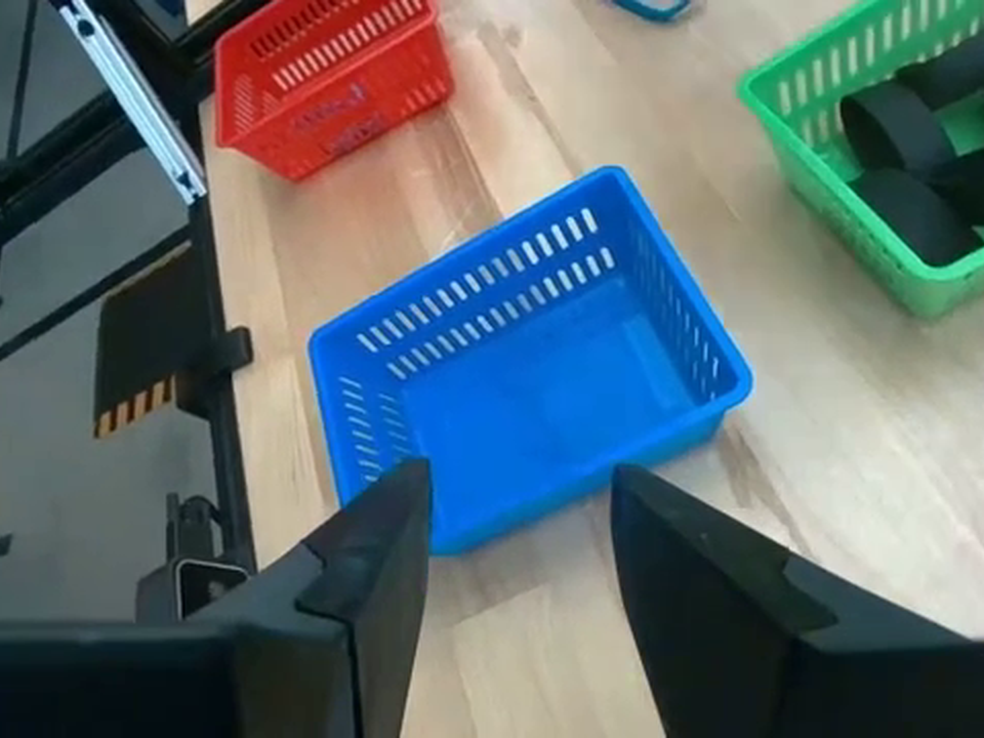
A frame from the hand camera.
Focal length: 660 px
From the gripper, is the red basket near <322, 58> toward the left or right edge of the image? Return JSON. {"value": "left"}
Along the camera's depth axis, is the red basket near <322, 58> closer or farther than the green basket near <896, 31>? Return JSON. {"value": "farther"}
Right or left: which way would the green basket near <896, 31> need to move to be horizontally centred in the frame? Return JSON. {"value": "left"}
Given the blue basket near <536, 365>, is the green basket near <896, 31> left or right of it in the image? Return JSON. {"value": "right"}
